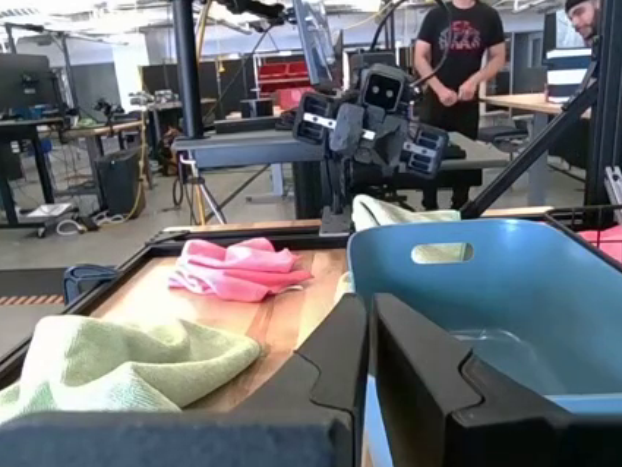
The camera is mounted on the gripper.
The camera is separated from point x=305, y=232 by 82.0 centimeters.
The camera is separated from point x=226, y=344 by 46.1 centimeters.
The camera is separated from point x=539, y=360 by 40.9 centimeters.
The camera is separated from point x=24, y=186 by 494.6 centimeters.
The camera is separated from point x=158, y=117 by 566.3 centimeters.
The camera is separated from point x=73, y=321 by 36.5 centimeters.
